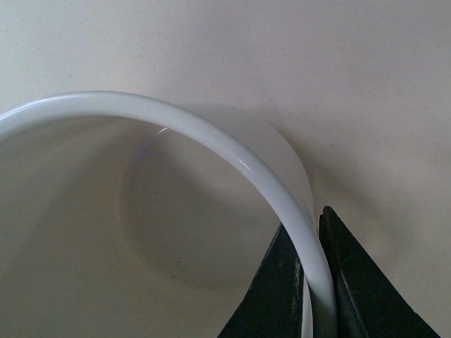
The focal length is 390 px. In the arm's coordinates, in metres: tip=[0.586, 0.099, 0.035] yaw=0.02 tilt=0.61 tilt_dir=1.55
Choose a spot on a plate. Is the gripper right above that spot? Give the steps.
Plate: pixel (417, 64)
Where the gripper would land: (292, 199)
Gap right in the image ≈ 0.052 m
Gap up in the image ≈ 0.058 m
Image right, in the arm's axes = (cos(yaw), sin(yaw)) = (cos(0.02), sin(0.02)) = (1.000, 0.020)
Image up, in the arm's axes = (-sin(yaw), cos(yaw)) = (-0.020, 1.000)
Move = gap right × image right + gap up × image up = 0.052 × (1.000, 0.020) + 0.058 × (-0.020, 1.000) = (0.051, 0.059) m
Target = tip + move = (0.586, 0.099) + (0.051, 0.059) = (0.637, 0.158) m
Length of the move = √(0.051² + 0.059²) = 0.078 m
Lined up (within 0.02 m)? 0.078 ≥ 0.02, so no
